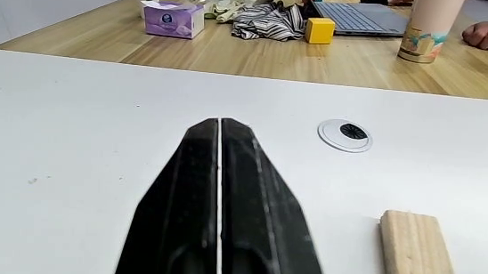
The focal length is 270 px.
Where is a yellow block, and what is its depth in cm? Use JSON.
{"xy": [321, 29], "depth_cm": 56.3}
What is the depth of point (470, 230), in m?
0.210
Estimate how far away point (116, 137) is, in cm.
30.7
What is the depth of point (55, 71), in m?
0.439
